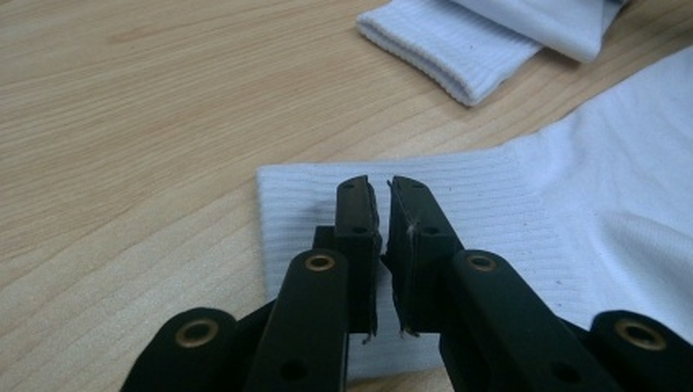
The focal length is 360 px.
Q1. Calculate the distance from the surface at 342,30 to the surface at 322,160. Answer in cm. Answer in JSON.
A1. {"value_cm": 7.9}

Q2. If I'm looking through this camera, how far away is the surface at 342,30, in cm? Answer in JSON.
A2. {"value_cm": 17.6}

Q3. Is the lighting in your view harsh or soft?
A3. Soft and fairly even

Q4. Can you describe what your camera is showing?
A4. My black gripper is above a white ribbed garment that looks like a sock, lying on a light wooden surface with another white ribbed piece of fabric further back.

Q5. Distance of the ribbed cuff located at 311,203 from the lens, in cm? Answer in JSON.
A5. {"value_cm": 12.5}

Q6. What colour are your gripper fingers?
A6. Black

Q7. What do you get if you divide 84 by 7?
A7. Dividing 84 by 7 gives 12.

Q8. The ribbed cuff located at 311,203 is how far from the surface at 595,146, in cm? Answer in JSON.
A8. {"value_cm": 11.6}

